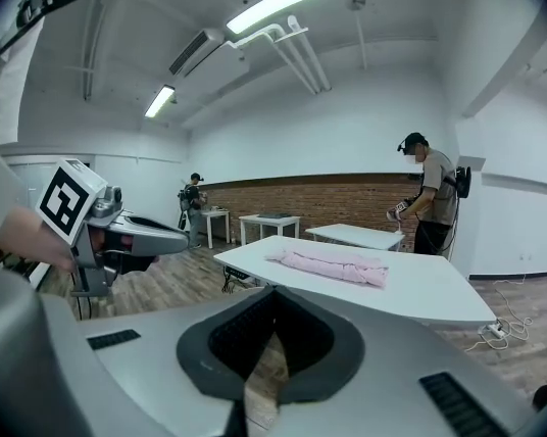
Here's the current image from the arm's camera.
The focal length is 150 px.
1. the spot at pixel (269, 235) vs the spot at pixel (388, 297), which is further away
The spot at pixel (269, 235)
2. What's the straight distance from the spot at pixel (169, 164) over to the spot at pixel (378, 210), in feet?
16 ft
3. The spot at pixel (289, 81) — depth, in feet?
7 ft
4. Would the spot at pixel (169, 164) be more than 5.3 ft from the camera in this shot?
Yep
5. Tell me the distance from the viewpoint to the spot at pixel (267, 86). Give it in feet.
7 ft
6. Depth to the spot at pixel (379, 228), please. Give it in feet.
6 ft
